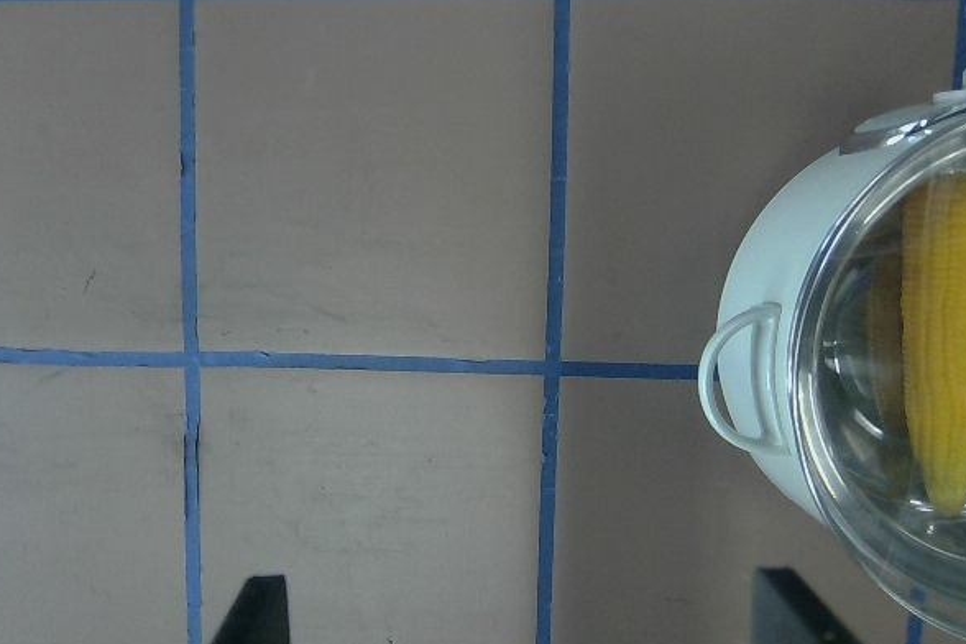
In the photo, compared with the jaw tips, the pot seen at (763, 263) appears higher.
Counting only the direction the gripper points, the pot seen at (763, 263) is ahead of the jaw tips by 24.6 cm.
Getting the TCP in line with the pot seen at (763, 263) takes 15.0 cm right and 6.0 cm up.
